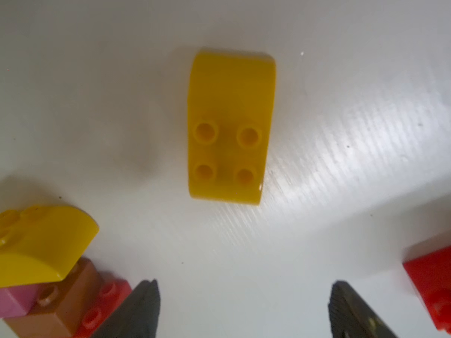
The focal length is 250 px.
The forward offset of the yellow brick from the gripper's fingertips along the tool axis is 1.0 in.
In this camera frame, the fingers aim at the yellow brick once they move up.
The lateral offset of the yellow brick from the gripper fingertips is 0.2 in left.
